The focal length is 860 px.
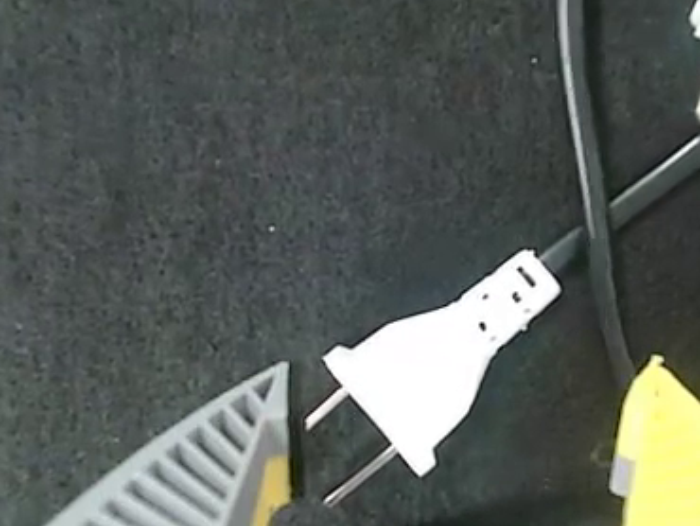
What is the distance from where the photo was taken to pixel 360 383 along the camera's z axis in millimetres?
135

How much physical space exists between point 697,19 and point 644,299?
4.6 cm

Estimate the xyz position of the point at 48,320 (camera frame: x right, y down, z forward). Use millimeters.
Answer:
(-52, 10, 149)

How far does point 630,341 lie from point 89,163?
97mm

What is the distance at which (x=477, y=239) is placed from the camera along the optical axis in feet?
0.477

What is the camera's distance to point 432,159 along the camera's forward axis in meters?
0.145

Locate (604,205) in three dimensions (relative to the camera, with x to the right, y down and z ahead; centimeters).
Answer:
(4.2, -1.0, 14.4)

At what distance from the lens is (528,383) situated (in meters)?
0.147

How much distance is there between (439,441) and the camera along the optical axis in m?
0.149

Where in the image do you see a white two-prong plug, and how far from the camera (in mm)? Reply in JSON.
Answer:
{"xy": [426, 377], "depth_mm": 136}

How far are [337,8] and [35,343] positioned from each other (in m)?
0.077

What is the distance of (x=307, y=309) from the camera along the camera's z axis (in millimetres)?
147

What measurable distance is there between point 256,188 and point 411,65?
3.3 cm

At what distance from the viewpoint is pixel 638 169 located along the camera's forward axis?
144 millimetres

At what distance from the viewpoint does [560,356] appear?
147 mm
